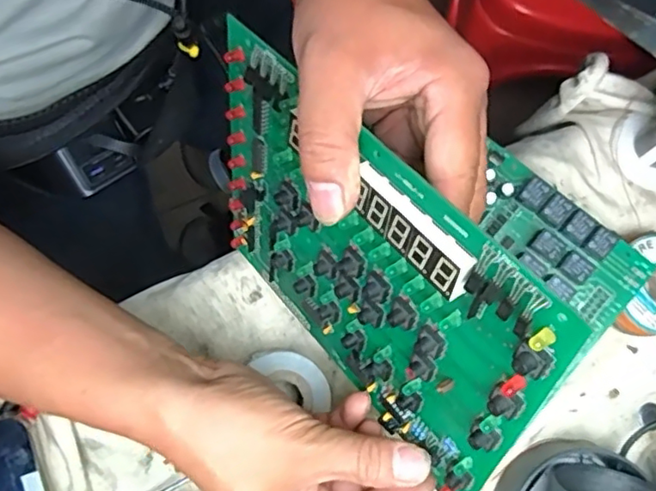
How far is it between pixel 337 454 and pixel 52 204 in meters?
0.39

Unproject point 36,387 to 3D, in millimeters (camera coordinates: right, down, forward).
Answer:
(-140, 69, 298)

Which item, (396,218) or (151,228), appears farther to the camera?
(151,228)

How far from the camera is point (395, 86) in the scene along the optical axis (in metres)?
0.24

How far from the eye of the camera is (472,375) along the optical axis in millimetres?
237

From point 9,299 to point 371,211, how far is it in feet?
0.63

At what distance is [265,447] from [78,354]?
103 millimetres

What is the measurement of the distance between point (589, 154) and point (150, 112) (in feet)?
1.12

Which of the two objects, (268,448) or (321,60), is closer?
(321,60)

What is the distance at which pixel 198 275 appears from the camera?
0.42 m

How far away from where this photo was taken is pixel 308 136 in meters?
0.23

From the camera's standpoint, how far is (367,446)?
0.956ft

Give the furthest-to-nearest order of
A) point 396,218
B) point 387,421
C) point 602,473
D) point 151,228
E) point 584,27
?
point 584,27 > point 151,228 > point 602,473 > point 387,421 > point 396,218

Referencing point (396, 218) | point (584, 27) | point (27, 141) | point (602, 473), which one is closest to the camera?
point (396, 218)

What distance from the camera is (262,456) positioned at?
0.28 m

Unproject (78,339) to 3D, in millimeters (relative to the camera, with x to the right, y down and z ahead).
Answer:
(-122, 47, 304)

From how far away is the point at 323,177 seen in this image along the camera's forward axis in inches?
9.12

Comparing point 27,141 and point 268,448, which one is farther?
point 27,141

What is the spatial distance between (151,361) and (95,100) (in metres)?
0.21

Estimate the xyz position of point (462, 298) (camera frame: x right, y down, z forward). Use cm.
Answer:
(5.3, 2.1, 22.5)

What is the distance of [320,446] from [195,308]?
154 millimetres

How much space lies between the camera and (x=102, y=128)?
17.44 inches

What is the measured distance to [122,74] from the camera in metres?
0.43
